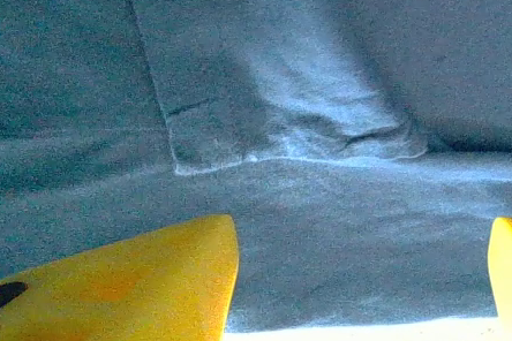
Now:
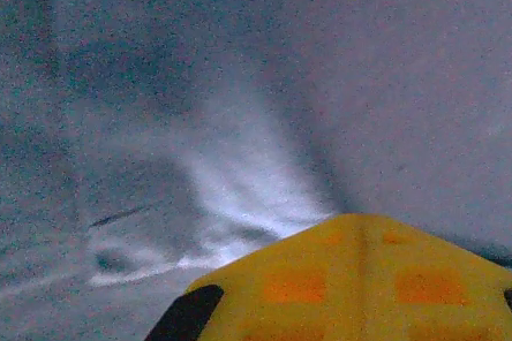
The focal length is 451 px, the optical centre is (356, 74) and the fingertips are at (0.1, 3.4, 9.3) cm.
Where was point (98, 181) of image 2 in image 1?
[170, 76]
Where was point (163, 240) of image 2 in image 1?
[231, 132]
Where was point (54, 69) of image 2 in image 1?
out of view
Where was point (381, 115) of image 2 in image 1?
[415, 5]
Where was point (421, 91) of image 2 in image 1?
out of view
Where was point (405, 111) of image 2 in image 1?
[438, 0]
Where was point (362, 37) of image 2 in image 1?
out of view
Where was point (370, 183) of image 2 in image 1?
[413, 72]
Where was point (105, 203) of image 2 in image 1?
[178, 96]
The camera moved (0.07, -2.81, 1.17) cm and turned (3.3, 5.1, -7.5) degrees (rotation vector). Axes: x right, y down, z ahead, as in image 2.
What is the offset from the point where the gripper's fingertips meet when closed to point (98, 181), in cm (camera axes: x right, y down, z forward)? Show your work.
In image 1: (170, 76)
Lens distortion: small
With the camera's turn undone = (170, 76) rotated by (-3.3, -5.1, 7.5) degrees = (121, 75)
Disparity in y = 75 − 181 = -106 px
Pixels from centre = 75 − 74 = 1 px
Depth = (focal length × move down − pixels from centre × move ahead) ÷ disparity = (451 × (-2.81) − 1 × 1.17) ÷ (-106) = (-1267.31 − 1.17) ÷ (-106) = -1268.48 ÷ (-106) = 12.0 cm
Right of the camera = (x − centre x) × depth ÷ focal length = (98 − 356) × 12.0 ÷ 451 = -6.9 cm
Down from the camera = (y − centre y) × depth ÷ focal length = (181 − 74) × 12.0 ÷ 451 = 2.8 cm
Offset = (right, down, depth) − fingertips = (-6.9, 2.8, 12.0) − (0.1, 3.4, 9.3) = (-7.0, -0.6, 2.7) cm
Would closing now pinch that exact spot? no
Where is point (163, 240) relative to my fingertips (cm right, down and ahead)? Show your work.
In image 1: (231, 132)
Lens distortion: small
With the camera's turn undone = (231, 132) rotated by (-3.3, -5.1, 7.5) degrees = (177, 141)
Disparity in y = 141 − 240 = -99 px
Pixels from centre = 141 − 74 = 67 px
Depth = (focal length × move down − pixels from centre × move ahead) ÷ disparity = (451 × (-2.81) − 67 × 1.17) ÷ (-99) = (-1267.31 − 78.39) ÷ (-99) = -1345.7 ÷ (-99) = 13.6 cm
Right of the camera = (x − centre x) × depth ÷ focal length = (163 − 356) × 13.6 ÷ 451 = -5.8 cm
Down from the camera = (y − centre y) × depth ÷ focal length = (240 − 74) × 13.6 ÷ 451 = 5.0 cm
Offset = (right, down, depth) − fingertips = (-5.8, 5.0, 13.6) − (0.1, 3.4, 9.3) = (-5.9, 1.6, 4.3) cm
Would closing now pinch that exact spot? no
